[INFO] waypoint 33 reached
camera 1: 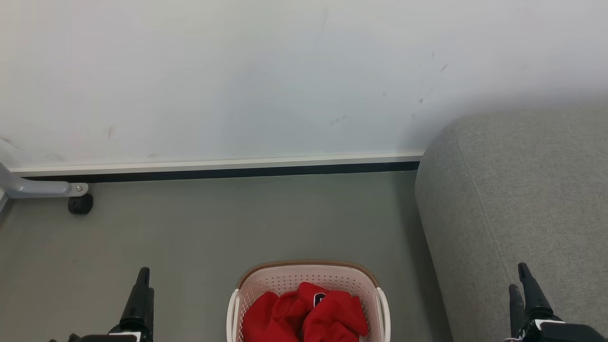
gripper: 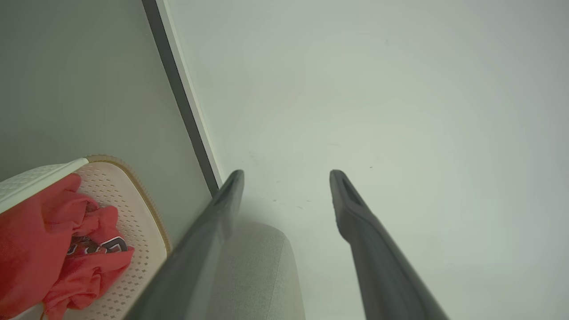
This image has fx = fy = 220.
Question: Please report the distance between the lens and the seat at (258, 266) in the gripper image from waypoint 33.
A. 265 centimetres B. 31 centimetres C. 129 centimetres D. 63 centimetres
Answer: D

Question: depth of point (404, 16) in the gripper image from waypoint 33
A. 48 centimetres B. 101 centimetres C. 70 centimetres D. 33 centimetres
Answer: A

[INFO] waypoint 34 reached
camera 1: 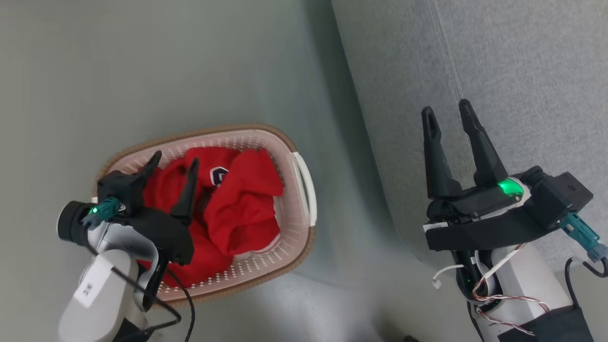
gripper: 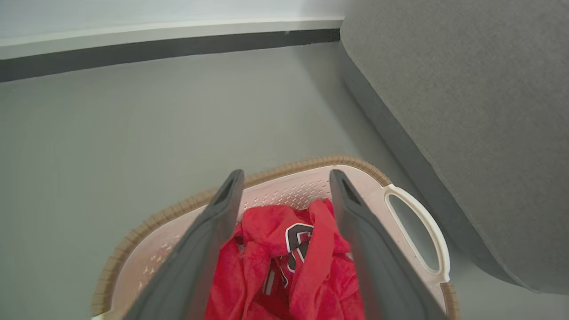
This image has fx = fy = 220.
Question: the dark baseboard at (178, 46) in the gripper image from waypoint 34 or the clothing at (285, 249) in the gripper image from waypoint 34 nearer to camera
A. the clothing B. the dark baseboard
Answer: A

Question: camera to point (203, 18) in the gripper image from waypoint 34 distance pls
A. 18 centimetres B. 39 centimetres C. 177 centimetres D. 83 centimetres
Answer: B

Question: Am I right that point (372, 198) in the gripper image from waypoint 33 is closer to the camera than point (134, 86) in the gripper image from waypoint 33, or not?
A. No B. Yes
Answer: A

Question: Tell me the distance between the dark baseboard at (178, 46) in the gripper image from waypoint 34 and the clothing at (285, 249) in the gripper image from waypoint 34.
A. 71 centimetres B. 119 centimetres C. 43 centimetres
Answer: C

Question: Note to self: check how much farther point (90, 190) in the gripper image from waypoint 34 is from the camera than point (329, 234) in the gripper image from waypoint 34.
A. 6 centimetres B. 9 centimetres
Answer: A

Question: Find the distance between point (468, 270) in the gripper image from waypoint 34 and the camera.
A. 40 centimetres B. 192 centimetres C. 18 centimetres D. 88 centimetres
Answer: A

